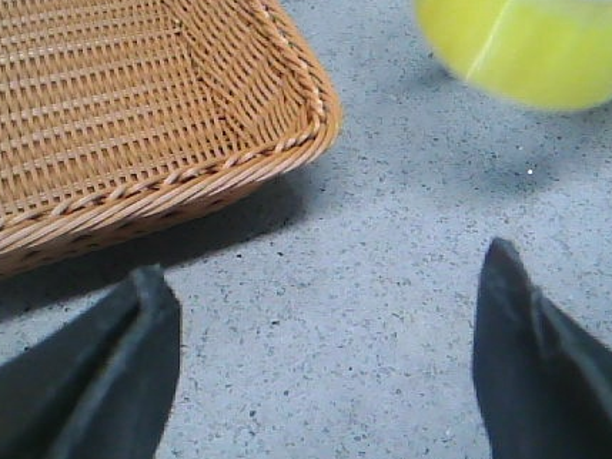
Operator: Can you tell how far the point at column 541, row 374 is from the camera (cm)? Return JSON.
Robot: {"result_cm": 9.1}
Operator: the depth at the point at column 217, row 167 (cm)? Return JSON.
Robot: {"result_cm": 28.8}
Operator: The point at column 131, row 47 and the point at column 280, row 76: distance (cm)? Return JSON.
Robot: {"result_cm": 11.2}
Operator: Distance, the point at column 23, row 329 to the point at column 217, row 167 (cm)? Return JSON.
Robot: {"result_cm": 11.0}
Operator: How far away from the viewer does the point at column 380, row 156 sit (cm)? Return JSON.
Robot: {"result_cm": 38.1}
